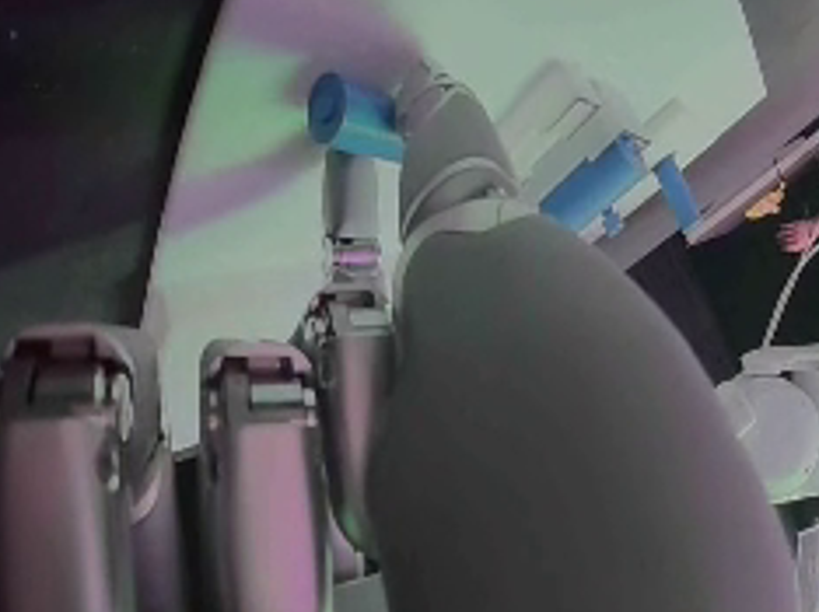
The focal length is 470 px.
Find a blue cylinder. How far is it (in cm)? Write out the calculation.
Pixel: (344, 117)
Edges: (310, 107), (393, 124)
Size in the image = sqrt((393 - 310)^2 + (124 - 107)^2) = 85 px
True size ≈ 2.1 cm
Distance = focal length * true size / size in the image = 470 * 2.1 / 85 = 11.6 cm
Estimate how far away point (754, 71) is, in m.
0.261
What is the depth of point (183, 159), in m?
0.104
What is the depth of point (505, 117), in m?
0.165
